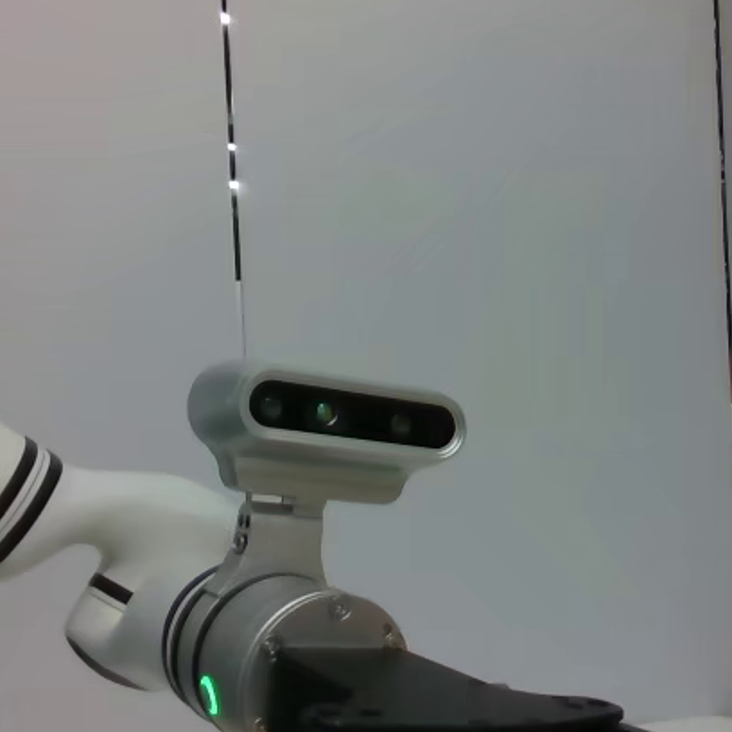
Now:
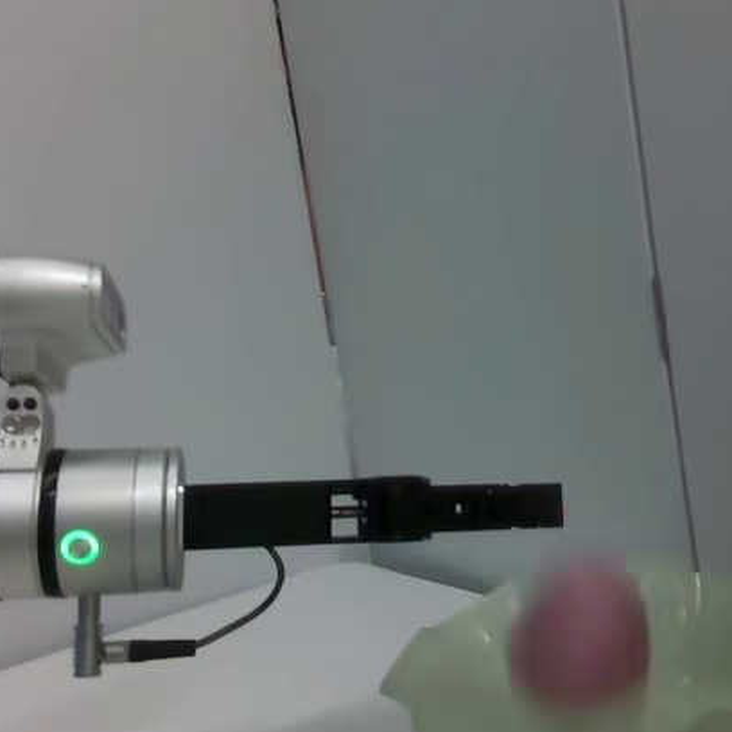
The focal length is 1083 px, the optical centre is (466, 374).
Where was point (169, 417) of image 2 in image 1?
[571, 540]
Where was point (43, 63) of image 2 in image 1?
[504, 204]
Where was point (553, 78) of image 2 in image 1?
out of view
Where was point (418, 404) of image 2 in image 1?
out of view
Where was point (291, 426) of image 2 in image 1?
[686, 565]
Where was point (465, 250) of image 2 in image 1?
out of view
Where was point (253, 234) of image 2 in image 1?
[672, 370]
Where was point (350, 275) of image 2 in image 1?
out of view
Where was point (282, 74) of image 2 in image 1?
[720, 217]
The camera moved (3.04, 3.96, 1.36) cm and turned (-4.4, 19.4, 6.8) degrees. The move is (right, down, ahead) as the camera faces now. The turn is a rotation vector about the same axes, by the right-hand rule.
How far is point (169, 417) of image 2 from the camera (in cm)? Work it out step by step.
Match in image 1: (571, 540)
Lens distortion: small
Corrected for the turn = (571, 540) rotated by (4.4, -19.4, -6.8) degrees = (215, 466)
Parallax in y = 466 - 417 = 49 px
Pixels from centre = 466 - 374 = 92 px
Depth = (focal length * move down - pixels from centre * move ahead) / parallax = (1083 * 3.96 - 92 * 1.36) / 49 = (4288.68 - 125.12) / 49 = 4163.56 / 49 = 85.0 cm
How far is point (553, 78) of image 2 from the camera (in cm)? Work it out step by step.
Match in image 1: out of view, so can't triangulate
Estimated depth ~ 63.0 cm
